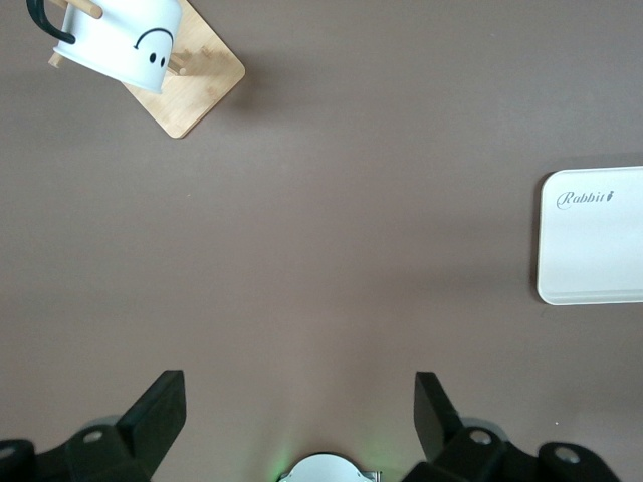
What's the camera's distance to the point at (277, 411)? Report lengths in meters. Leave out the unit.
0.71
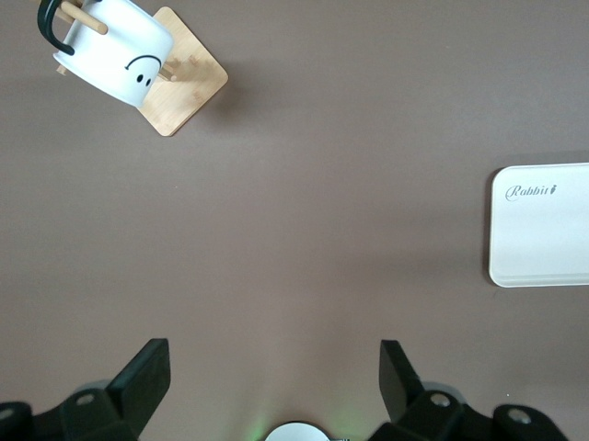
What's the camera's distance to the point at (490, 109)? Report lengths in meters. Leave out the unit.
0.61
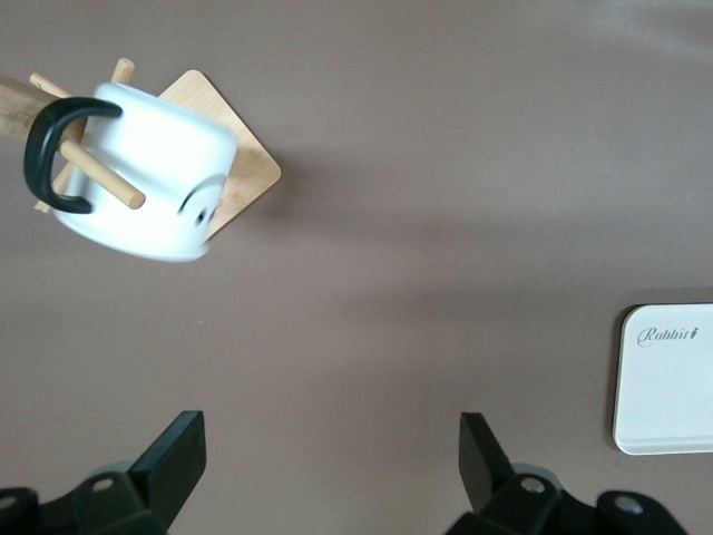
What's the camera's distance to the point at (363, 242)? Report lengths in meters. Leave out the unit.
0.56
